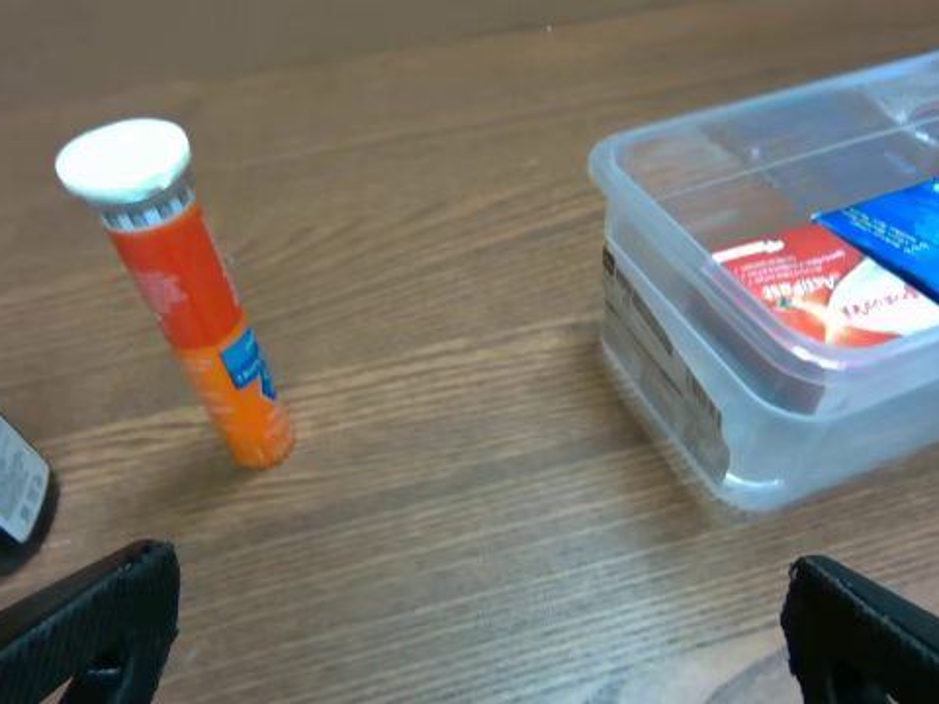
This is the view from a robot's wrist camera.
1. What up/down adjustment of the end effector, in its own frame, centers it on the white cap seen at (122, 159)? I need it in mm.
44 millimeters up
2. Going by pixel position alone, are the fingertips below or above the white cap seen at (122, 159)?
below
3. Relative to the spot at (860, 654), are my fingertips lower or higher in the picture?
higher
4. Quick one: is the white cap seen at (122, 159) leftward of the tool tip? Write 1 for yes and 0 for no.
1
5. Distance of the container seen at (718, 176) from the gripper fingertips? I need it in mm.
239 millimeters
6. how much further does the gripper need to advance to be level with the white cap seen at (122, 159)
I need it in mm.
105 millimeters
